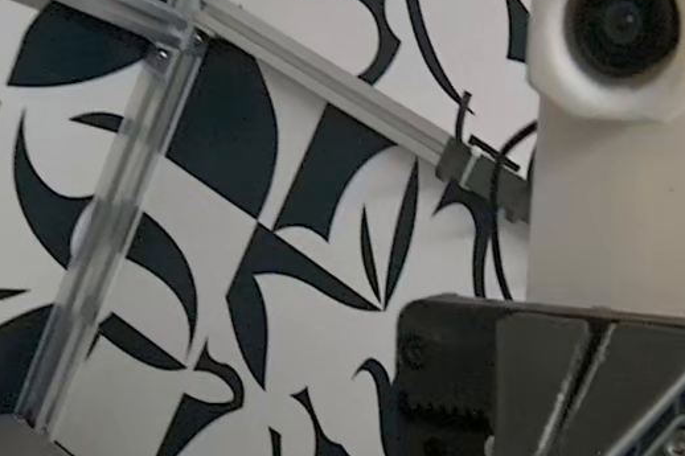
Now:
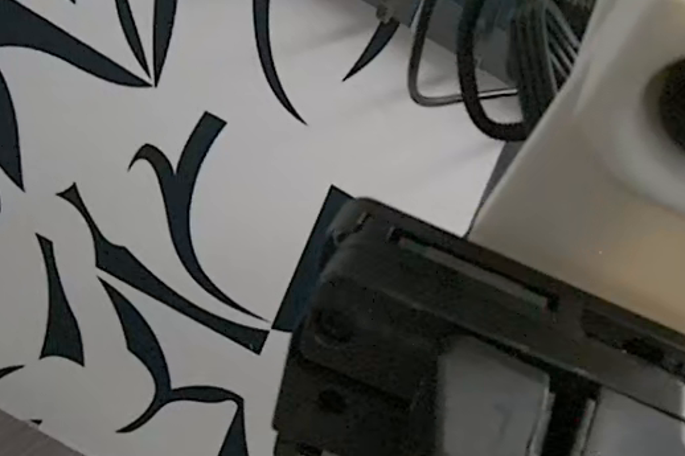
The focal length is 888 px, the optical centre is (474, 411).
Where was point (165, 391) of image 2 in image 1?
out of view
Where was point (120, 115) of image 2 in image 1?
[352, 333]
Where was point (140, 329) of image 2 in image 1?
out of view
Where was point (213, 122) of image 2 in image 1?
hidden
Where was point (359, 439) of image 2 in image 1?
moved
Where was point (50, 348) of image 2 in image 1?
out of view
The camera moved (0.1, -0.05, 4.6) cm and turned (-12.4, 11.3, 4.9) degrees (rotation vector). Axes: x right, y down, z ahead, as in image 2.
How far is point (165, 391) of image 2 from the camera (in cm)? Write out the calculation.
Same point in image 1: out of view, so can't triangulate
Depth: about 83.3 cm
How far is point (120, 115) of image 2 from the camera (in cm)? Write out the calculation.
Same point in image 1: (352, 333)
Lens distortion: small, but non-square pixels can throw off triangulation
Depth: about 75.5 cm
